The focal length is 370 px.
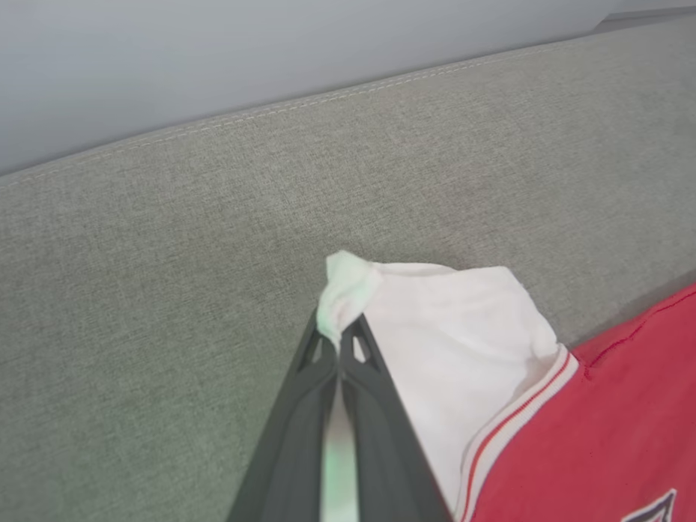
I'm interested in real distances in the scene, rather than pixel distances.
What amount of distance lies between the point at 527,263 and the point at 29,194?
0.265m

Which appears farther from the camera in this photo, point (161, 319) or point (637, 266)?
point (637, 266)

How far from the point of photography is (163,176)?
0.608 feet

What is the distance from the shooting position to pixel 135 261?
0.565 ft

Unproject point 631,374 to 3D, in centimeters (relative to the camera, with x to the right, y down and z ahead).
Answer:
(16.0, 6.5, 20.8)

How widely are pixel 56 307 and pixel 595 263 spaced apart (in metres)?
0.291

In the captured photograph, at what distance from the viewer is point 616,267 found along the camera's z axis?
229 millimetres

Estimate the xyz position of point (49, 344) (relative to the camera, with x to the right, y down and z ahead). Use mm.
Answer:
(-132, 37, 158)

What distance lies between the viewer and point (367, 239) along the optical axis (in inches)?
7.73

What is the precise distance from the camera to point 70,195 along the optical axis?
175 mm

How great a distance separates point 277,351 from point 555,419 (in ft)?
0.478

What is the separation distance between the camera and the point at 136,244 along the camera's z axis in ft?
0.571

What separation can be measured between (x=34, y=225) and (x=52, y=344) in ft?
0.189

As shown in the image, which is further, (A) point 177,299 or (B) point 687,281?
(B) point 687,281

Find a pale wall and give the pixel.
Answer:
(89, 70)

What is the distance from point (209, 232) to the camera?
0.182 m

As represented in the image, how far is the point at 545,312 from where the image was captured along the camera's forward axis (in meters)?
0.208

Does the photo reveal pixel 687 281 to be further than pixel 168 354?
Yes
